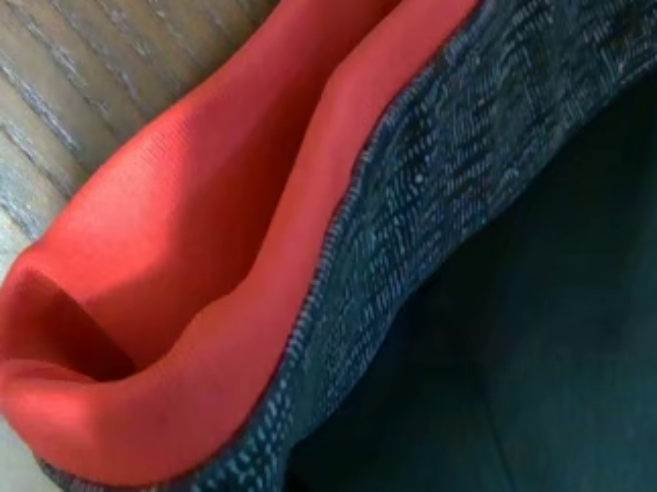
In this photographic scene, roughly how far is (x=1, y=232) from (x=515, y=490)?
119 millimetres

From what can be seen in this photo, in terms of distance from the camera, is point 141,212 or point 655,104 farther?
point 655,104

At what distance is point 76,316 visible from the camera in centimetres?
10.0

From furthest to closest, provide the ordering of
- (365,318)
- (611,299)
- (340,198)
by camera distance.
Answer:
(611,299), (365,318), (340,198)

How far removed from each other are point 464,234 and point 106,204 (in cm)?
6.7

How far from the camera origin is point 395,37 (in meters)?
0.105

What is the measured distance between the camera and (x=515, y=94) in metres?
0.122

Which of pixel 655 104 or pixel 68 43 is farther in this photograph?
pixel 655 104

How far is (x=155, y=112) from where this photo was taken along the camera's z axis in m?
0.115

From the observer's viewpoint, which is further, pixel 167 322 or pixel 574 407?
pixel 574 407

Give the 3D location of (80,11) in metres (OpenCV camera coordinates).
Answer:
(-0.042, -0.039, 0.107)

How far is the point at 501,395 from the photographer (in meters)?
0.142

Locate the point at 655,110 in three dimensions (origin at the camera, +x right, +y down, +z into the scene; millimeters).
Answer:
(63, -26, 139)

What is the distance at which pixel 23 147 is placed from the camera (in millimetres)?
109

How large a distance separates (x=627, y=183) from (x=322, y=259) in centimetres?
7.9

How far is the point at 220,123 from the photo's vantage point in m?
0.105

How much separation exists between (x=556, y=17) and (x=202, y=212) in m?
0.071

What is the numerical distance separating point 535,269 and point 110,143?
0.086 meters

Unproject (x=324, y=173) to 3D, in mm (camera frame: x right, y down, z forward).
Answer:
(-1, -10, 95)

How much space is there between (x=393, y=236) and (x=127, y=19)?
0.192 feet

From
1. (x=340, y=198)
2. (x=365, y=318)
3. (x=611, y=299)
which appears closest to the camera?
(x=340, y=198)

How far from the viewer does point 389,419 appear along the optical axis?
0.136 meters

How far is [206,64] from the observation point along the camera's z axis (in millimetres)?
116
